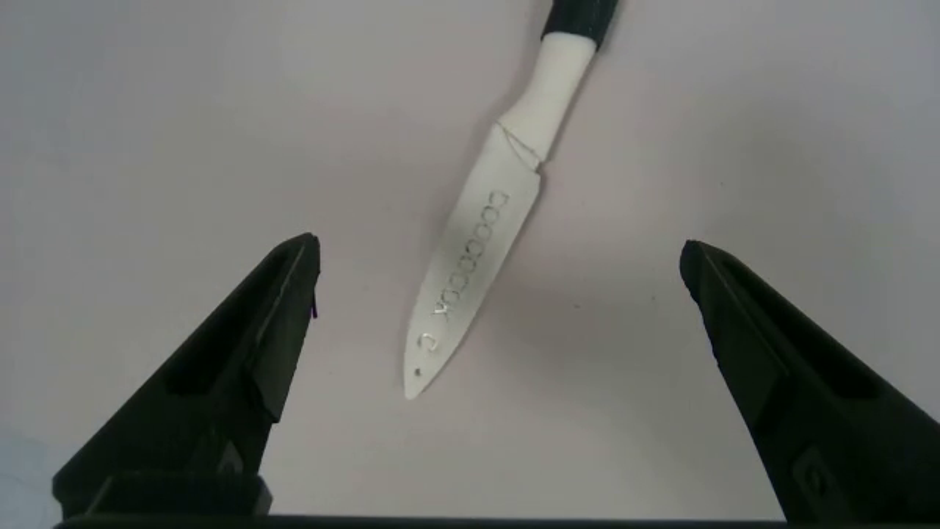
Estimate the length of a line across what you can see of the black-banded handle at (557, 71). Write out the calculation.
Real size ≈ 1.9 cm
Edge pixels: (535, 61), (579, 82)
Size in pixels = sqrt((579 - 535)^2 + (82 - 61)^2) = 49 px
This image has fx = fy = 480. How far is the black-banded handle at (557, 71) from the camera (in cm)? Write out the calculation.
Distance from the camera = focal length * real size / size in pixels = 480 * 1.9 / 49 = 18.6 cm
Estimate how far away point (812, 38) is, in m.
0.19
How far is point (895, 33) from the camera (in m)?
0.19
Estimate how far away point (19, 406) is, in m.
0.20
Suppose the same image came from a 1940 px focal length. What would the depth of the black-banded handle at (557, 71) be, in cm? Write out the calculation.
Distance from the camera = focal length * real size / size in pixels = 1940 * 1.9 / 49 = 75.2 cm
